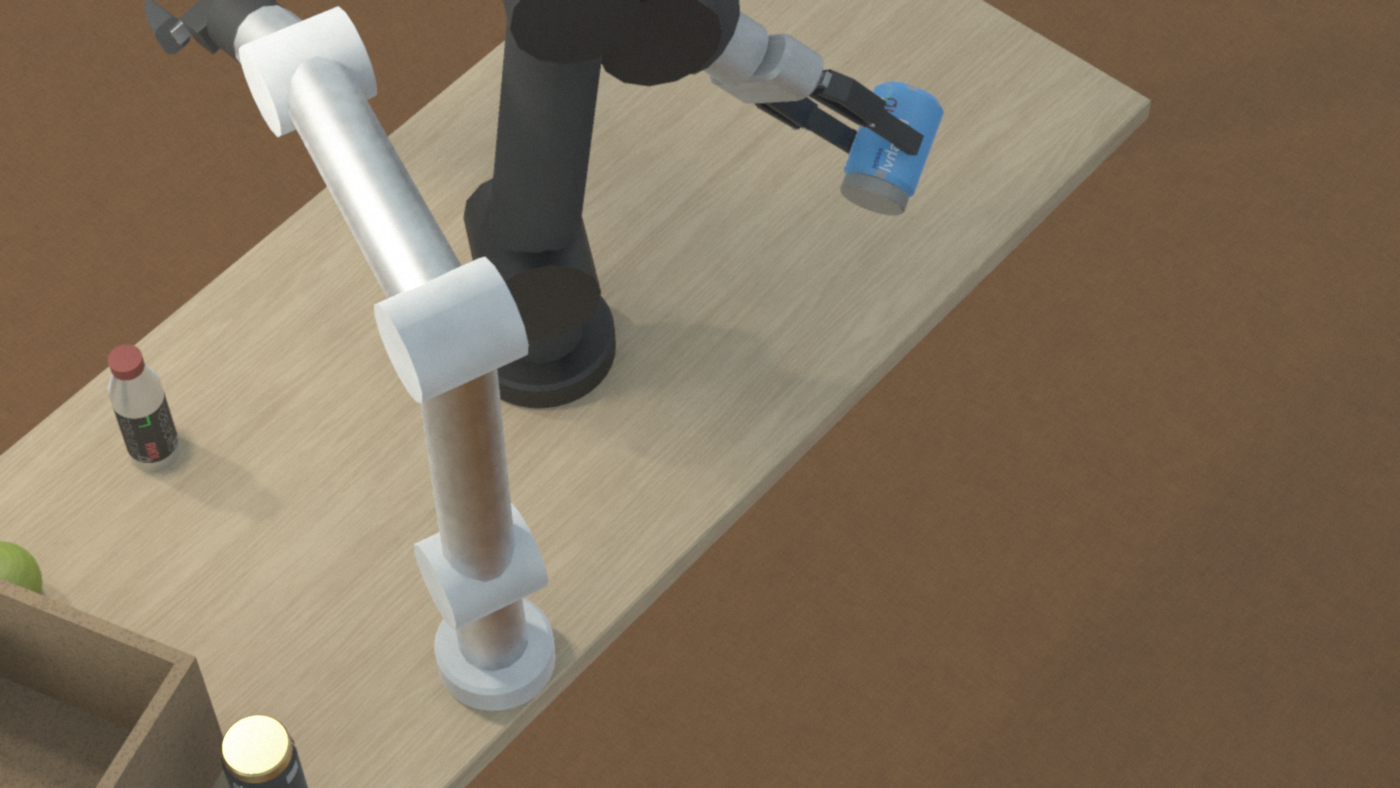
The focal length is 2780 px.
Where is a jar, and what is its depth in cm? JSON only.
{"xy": [261, 755], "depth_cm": 220.9}
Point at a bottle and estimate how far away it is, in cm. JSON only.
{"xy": [142, 411], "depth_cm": 245.6}
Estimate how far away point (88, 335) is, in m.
3.771
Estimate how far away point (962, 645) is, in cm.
345.7
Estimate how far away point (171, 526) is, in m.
2.497
